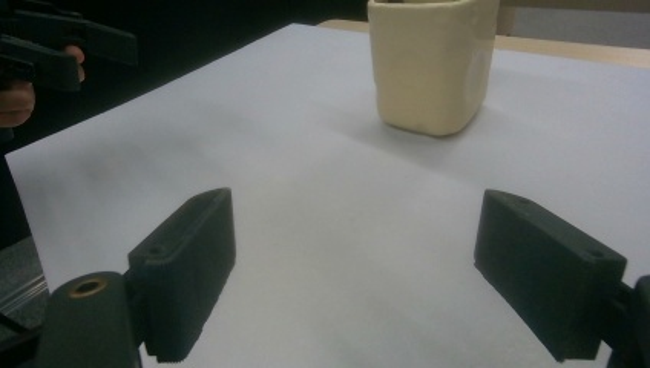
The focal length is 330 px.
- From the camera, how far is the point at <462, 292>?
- 0.188 m.
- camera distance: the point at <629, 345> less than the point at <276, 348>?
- Yes.
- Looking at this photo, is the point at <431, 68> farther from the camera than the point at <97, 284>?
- Yes.
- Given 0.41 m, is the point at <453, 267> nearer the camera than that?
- Yes.
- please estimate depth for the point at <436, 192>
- 0.248 m.
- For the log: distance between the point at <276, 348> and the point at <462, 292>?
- 0.109 m.
